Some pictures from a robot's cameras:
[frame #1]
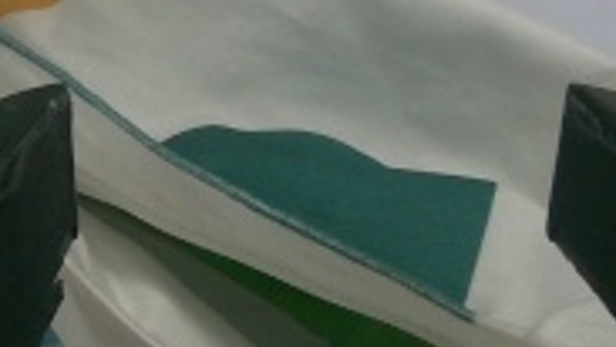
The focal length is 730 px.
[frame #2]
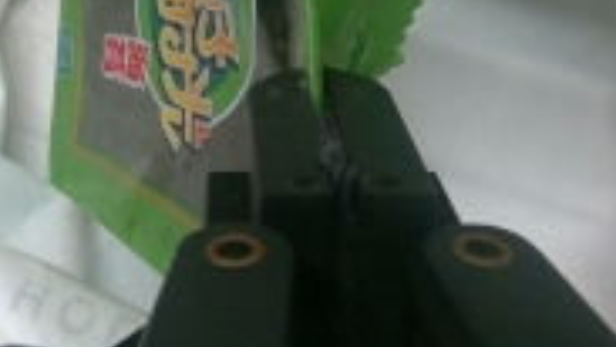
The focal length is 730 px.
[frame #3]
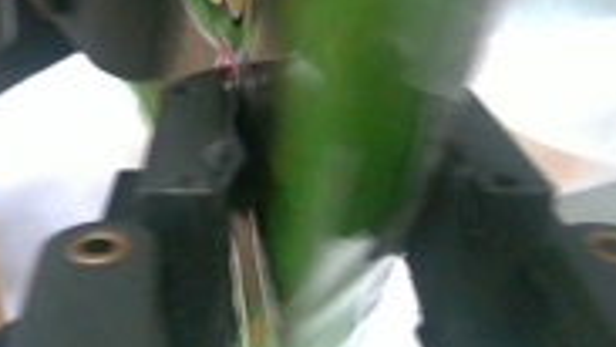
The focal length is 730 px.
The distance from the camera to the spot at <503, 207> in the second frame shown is nineteen centimetres.
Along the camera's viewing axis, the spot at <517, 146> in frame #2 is nineteen centimetres out.
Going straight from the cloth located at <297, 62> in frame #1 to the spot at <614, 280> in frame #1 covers eighteen centimetres.
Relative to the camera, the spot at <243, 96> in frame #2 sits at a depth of twelve centimetres.
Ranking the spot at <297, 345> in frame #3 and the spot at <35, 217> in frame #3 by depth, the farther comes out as the spot at <35, 217> in frame #3.
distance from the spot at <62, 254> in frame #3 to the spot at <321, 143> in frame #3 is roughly three centimetres
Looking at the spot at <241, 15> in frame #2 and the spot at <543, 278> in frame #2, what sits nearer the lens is the spot at <543, 278> in frame #2.
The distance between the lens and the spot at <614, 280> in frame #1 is nine centimetres.
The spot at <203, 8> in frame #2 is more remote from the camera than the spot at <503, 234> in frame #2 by six centimetres.
